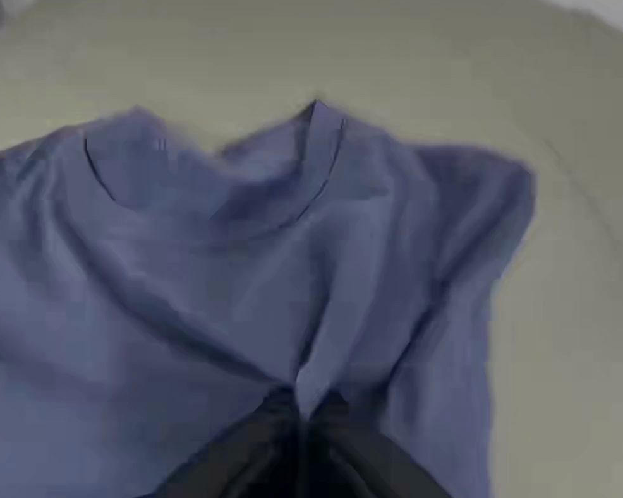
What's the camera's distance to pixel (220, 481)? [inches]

Roughly 2.6 inches.

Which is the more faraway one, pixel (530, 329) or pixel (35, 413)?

Pixel (530, 329).

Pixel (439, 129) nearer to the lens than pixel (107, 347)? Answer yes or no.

No.

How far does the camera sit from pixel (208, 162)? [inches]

Roughly 7.0 inches.

